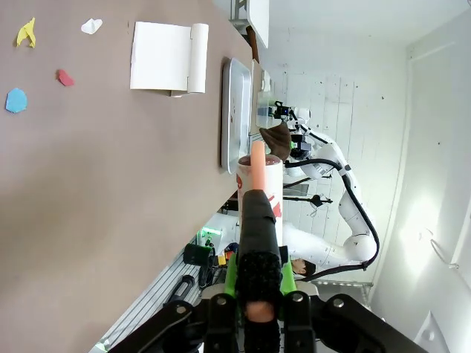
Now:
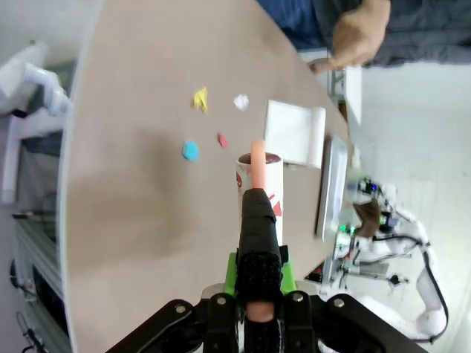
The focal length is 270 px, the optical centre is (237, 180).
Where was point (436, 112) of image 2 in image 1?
[351, 37]
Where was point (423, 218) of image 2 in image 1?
[341, 141]
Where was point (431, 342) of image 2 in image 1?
[363, 268]
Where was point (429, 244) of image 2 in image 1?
[348, 166]
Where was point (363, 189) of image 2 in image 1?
[274, 114]
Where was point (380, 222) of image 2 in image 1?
[291, 147]
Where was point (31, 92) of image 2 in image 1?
out of view
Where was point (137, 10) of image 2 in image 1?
out of view
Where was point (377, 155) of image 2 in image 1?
[289, 79]
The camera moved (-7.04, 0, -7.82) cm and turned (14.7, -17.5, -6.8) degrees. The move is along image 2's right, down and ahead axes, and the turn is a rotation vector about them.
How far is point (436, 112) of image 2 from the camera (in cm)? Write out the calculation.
Same point in image 1: (351, 37)
Lens distortion: too large to triangulate
Estimated depth ≈ 305.3 cm
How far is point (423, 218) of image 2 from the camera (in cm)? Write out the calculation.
Same point in image 1: (341, 141)
Lens distortion: too large to triangulate
Estimated depth ≈ 316.6 cm
